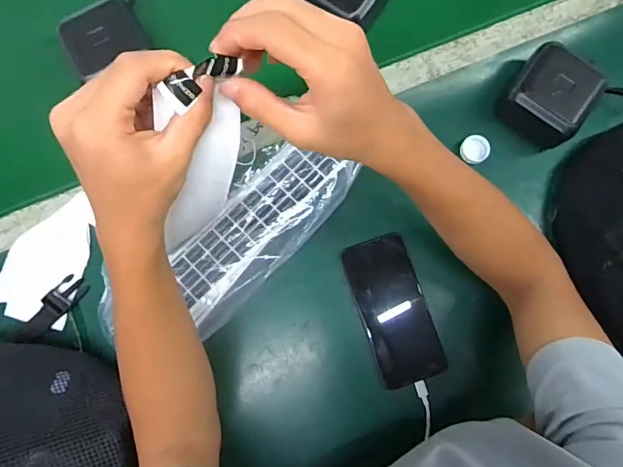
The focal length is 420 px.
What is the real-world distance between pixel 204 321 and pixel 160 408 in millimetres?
114

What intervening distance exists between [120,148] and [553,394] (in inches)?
13.50

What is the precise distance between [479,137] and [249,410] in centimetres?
40.6

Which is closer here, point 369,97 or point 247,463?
point 369,97

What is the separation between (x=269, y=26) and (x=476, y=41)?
0.39 m

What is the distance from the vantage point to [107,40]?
500 mm

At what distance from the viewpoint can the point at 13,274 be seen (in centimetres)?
48.4

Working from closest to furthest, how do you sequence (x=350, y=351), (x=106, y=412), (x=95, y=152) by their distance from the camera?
(x=95, y=152), (x=106, y=412), (x=350, y=351)

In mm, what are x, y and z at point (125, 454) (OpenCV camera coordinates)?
(-168, 200, 389)

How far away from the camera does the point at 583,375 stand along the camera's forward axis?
298mm

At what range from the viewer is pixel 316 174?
1.577 feet

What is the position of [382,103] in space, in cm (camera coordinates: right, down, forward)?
(4.7, -8.6, 27.6)

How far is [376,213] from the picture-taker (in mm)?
487

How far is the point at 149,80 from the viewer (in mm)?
241

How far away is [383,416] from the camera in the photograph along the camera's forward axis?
45.1 centimetres

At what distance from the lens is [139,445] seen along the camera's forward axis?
370mm

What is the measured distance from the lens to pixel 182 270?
0.47 m

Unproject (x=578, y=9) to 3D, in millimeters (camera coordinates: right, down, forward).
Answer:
(340, -286, 514)

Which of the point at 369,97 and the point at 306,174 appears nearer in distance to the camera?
the point at 369,97

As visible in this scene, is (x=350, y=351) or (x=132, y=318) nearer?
(x=132, y=318)

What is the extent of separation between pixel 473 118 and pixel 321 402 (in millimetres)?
383

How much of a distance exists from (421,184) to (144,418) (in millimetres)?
301

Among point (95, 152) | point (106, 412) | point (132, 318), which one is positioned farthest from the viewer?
point (106, 412)
